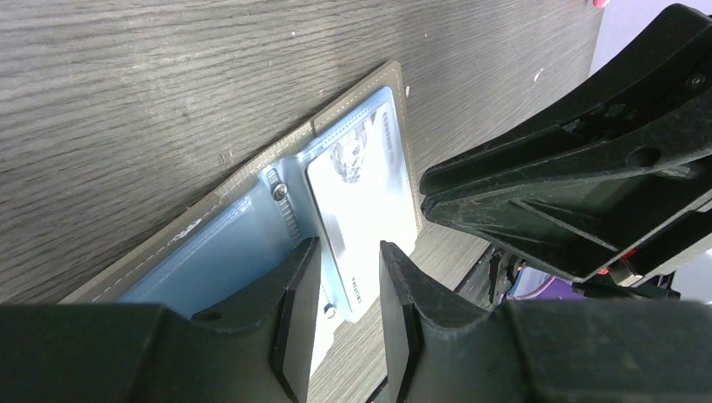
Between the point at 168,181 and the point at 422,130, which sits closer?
the point at 168,181

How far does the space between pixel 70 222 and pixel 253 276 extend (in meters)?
0.057

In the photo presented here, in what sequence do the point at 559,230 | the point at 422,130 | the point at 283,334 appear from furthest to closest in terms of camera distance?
1. the point at 422,130
2. the point at 559,230
3. the point at 283,334

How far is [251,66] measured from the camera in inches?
4.49

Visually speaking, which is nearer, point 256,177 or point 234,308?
point 234,308

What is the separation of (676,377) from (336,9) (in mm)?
138

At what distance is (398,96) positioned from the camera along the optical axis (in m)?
0.178

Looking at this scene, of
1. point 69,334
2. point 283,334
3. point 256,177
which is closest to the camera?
point 69,334

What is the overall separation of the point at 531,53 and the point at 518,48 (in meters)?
0.038

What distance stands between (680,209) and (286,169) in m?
0.140

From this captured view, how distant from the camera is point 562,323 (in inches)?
1.32

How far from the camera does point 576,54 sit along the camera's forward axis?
46.0 centimetres

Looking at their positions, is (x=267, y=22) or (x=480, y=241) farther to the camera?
(x=480, y=241)

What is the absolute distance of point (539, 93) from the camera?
37.7 cm

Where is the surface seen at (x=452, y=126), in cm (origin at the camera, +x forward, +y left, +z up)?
(23.6, -6.1, 4.7)

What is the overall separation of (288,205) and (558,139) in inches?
4.68

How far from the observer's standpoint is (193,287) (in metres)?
0.113

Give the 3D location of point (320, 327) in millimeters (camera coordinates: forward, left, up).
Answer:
(167, 16, -56)

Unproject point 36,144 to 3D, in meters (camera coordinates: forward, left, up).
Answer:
(0.079, 0.068, 0.012)

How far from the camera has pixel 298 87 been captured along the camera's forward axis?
5.14 inches

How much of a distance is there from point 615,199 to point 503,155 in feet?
0.153

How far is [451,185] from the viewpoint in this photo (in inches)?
6.76

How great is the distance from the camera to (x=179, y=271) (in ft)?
0.356
